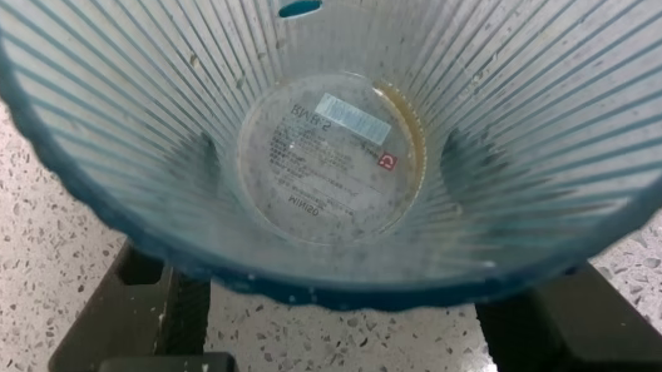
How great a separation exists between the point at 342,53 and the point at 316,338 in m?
0.11

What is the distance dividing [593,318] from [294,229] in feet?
0.30

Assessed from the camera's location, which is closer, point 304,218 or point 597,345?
point 597,345

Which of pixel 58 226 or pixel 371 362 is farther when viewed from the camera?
pixel 58 226

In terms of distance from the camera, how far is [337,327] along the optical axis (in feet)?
0.50

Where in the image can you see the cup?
[90, 133]

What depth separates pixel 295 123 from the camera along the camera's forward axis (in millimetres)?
153

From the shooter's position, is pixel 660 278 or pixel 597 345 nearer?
pixel 597 345

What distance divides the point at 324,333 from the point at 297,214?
0.05 m

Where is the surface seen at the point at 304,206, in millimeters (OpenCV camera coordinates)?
(-10, 7, 147)

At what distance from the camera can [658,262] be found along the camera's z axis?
0.14m

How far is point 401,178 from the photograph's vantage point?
14.5cm

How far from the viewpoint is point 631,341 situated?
0.239ft

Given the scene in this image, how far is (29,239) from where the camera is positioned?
0.18 m

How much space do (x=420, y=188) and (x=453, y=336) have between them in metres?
0.05

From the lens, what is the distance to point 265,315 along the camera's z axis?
15.8 centimetres

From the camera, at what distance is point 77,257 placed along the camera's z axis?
17.4cm

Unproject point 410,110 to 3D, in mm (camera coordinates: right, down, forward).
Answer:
(29, -27, 149)
